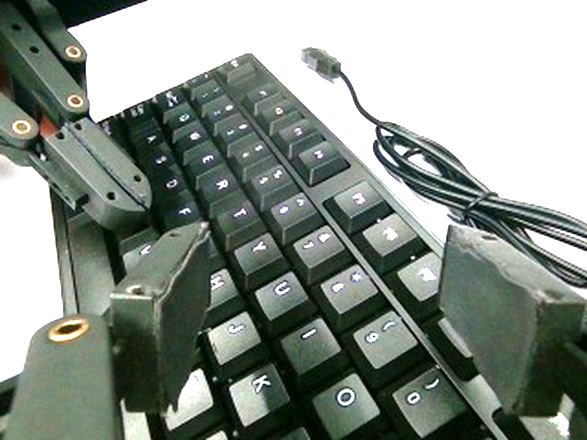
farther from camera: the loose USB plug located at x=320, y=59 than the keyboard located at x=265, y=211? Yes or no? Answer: yes
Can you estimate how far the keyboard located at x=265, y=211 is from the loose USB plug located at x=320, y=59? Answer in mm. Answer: 120
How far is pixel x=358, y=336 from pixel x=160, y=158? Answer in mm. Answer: 123
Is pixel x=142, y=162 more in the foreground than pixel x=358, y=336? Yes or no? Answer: no
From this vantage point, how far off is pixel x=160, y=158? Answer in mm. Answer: 184
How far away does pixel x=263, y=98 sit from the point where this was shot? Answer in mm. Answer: 196
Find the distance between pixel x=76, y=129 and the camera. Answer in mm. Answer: 142
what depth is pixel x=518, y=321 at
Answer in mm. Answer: 67
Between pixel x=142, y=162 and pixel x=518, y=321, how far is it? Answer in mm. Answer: 166
